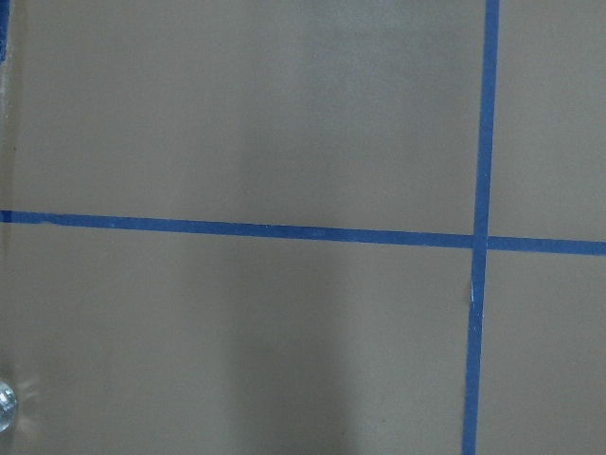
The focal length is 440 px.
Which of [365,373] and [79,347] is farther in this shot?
[79,347]

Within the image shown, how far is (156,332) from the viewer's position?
355mm

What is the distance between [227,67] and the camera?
351 mm

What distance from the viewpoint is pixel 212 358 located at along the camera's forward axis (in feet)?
1.15

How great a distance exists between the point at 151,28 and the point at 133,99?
0.06 m

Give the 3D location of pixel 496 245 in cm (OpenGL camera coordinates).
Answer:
(14.4, -1.5, -32.8)

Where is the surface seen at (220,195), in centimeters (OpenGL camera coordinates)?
(-6.7, 2.4, -35.1)

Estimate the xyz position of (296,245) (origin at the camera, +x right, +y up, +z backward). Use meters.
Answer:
(-0.006, -0.015, -0.344)

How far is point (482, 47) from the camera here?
33.1cm

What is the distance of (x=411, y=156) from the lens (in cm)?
33.5

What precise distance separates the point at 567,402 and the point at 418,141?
0.730 feet

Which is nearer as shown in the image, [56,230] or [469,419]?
[469,419]

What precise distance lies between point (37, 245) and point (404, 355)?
31.3cm

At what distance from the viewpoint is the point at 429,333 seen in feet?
1.09

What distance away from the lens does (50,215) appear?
0.36m

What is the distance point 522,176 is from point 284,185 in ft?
0.59

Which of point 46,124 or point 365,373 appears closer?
point 365,373

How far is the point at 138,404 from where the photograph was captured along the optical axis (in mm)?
356

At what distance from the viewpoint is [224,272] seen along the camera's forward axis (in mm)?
350

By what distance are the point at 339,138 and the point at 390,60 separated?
0.235ft

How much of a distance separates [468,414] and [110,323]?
29.1cm
